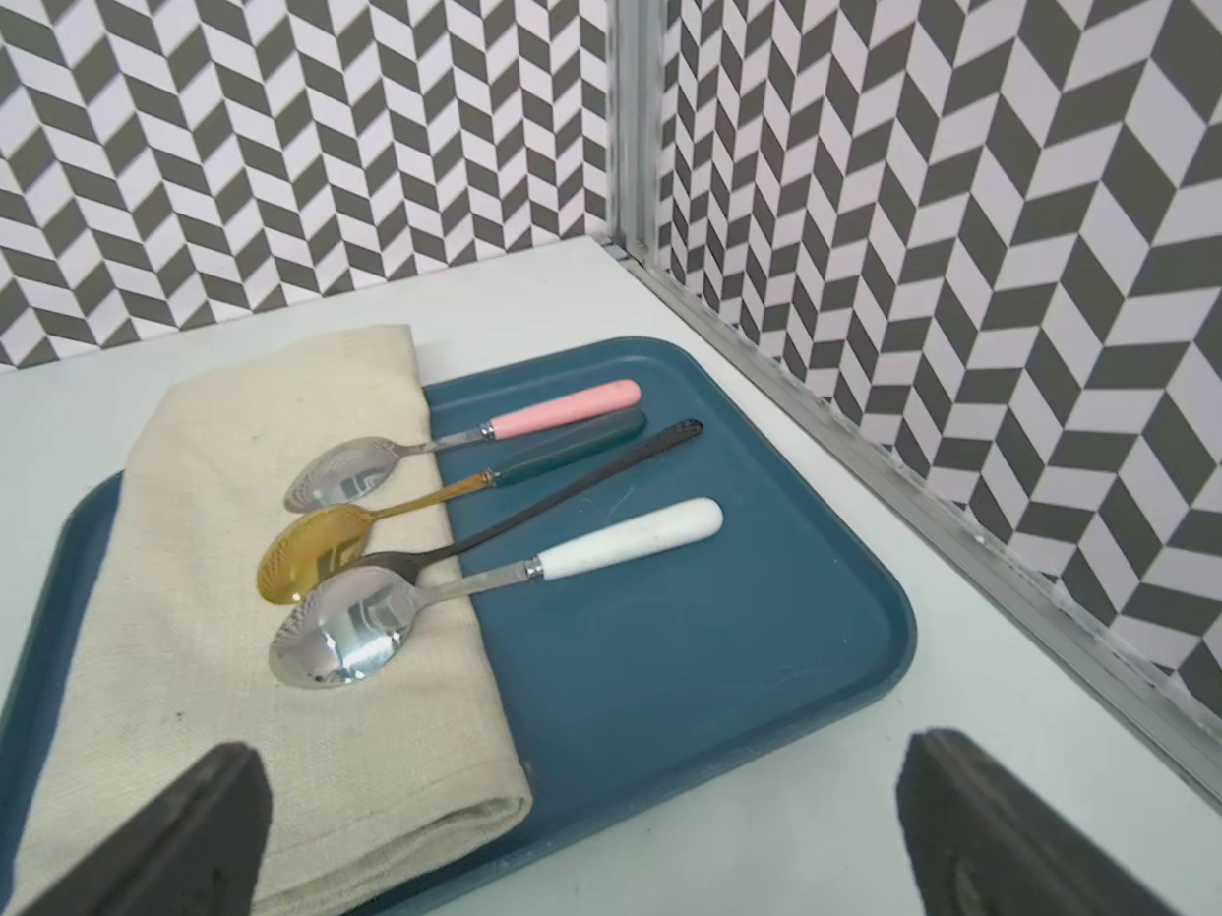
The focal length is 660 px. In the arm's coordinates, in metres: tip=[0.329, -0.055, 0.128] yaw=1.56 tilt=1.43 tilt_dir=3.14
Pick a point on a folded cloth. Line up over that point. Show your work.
Folded cloth: at (266, 633)
Spot straight below the gripper: below the picture
Offset right in the picture: about -0.107 m
Offset up in the picture: about 0.100 m
Picture right, in the arm's axes = (cos(yaw), sin(yaw)) = (cos(1.56), sin(1.56)) = (0.011, 1.000)
Picture up, in the arm's axes = (-sin(yaw), cos(yaw)) = (-1.000, 0.011)
Move = offset right * picture right + offset up * picture up = -0.107 * (0.011, 1.000) + 0.100 * (-1.000, 0.011) = (-0.101, -0.106) m
Goal = tip + move = (0.329, -0.055) + (-0.101, -0.106) = (0.228, -0.161) m
Distance to move = sqrt((-0.101)^2 + (-0.106)^2) = 0.146 m
Lined up before moving (within 0.02 m)? 0.146 >= 0.02, so no
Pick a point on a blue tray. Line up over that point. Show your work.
Blue tray: at (673, 652)
Spot straight below the gripper: below the picture
Offset right in the picture: about 0.043 m
Offset up in the picture: about 0.101 m
Picture right, in the arm's axes = (cos(yaw), sin(yaw)) = (cos(1.56), sin(1.56)) = (0.011, 1.000)
Picture up, in the arm's axes = (-sin(yaw), cos(yaw)) = (-1.000, 0.011)
Move = offset right * picture right + offset up * picture up = 0.043 * (0.011, 1.000) + 0.101 * (-1.000, 0.011) = (-0.101, 0.044) m
Goal = tip + move = (0.329, -0.055) + (-0.101, 0.044) = (0.228, -0.011) m
Distance to move = sqrt((-0.101)^2 + 0.044^2) = 0.110 m
Lined up before moving (within 0.02 m)? 0.110 >= 0.02, so no
